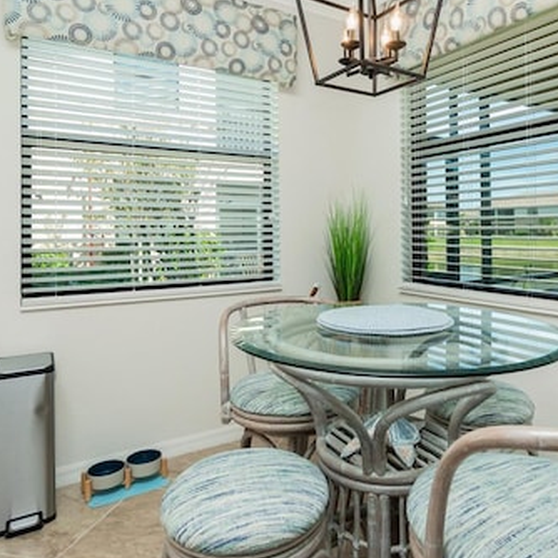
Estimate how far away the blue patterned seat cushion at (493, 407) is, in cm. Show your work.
Opposite edges: (430, 414), (534, 404)
Actual span ≈ 36.9 cm
Apparent span = √((534 - 430)² + (414 - 404)²) = 104 px
Focal length ≈ 470 px
Distance from the camera = focal length · actual span / apparent span = 470 · 36.9 / 104 = 166.8 cm
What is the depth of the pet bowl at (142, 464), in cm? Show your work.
Opposite edges: (126, 462), (162, 462)
Actual span ≈ 18.4 cm
Apparent span = 162 - 126 = 36 px
Distance from the camera = focal length · actual span / apparent span = 470 · 18.4 / 36 = 240.2 cm
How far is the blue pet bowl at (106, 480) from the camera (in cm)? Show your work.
Opposite edges: (83, 477), (125, 477)
Actual span ≈ 20.3 cm
Apparent span = 125 - 83 = 42 px
Distance from the camera = focal length · actual span / apparent span = 470 · 20.3 / 42 = 227.2 cm
